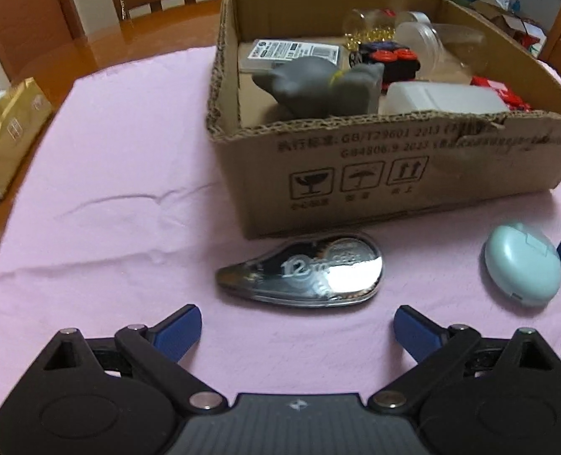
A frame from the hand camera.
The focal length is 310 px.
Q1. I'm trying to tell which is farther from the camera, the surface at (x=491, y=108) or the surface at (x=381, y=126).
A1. the surface at (x=491, y=108)

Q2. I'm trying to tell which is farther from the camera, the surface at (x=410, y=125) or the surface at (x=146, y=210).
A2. the surface at (x=146, y=210)

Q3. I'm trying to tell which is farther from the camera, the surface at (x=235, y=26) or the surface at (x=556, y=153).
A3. the surface at (x=235, y=26)

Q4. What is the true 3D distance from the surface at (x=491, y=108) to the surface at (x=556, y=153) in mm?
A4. roughly 56 millimetres

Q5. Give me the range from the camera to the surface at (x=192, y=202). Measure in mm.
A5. roughly 195 millimetres

